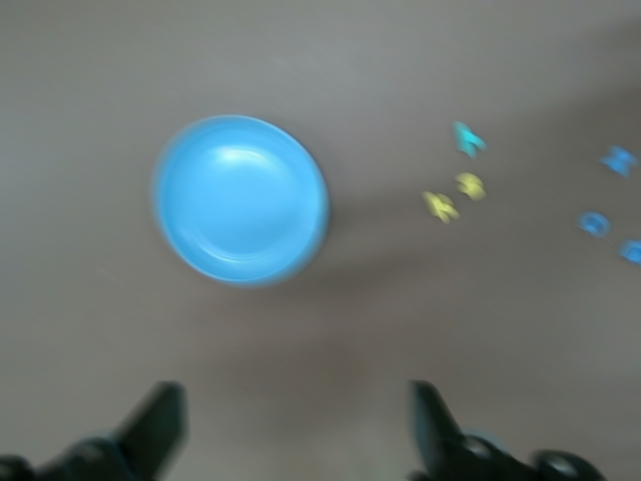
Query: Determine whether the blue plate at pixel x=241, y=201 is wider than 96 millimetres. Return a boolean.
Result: True
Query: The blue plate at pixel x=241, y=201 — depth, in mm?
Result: 472 millimetres.
